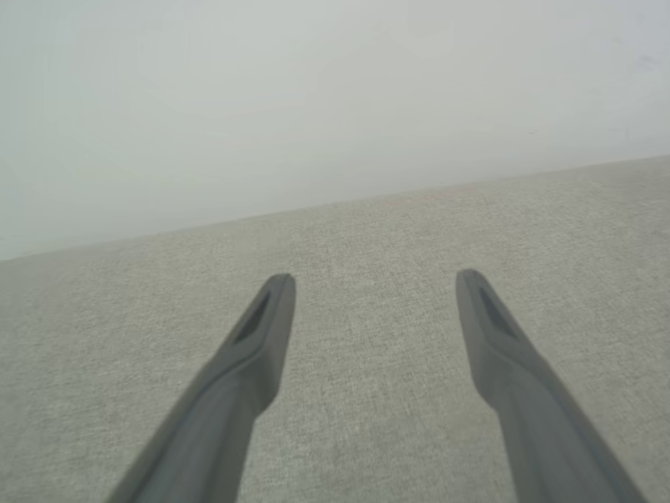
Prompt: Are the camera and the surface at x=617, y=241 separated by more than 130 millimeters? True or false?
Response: True.

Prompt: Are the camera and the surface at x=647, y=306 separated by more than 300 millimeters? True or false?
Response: False.

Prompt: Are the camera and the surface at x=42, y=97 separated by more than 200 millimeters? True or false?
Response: True.

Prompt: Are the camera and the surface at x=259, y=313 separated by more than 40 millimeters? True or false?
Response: True.

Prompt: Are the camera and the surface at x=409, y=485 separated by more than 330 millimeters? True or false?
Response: False.

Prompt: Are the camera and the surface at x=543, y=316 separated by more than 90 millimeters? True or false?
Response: True.

